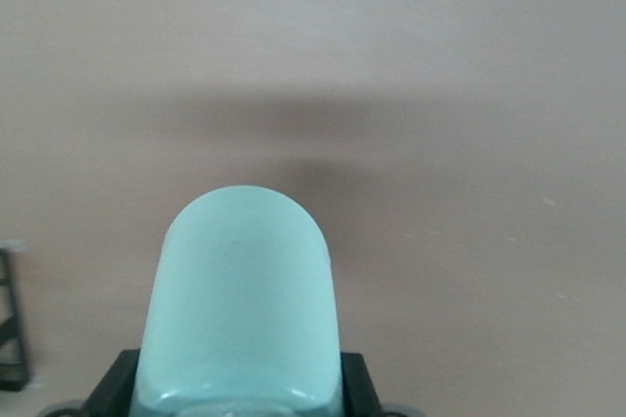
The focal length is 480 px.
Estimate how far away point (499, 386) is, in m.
0.404
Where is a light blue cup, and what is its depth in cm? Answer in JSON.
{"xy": [237, 410], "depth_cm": 11.0}
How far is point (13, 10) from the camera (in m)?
0.338
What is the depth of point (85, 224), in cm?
38.3
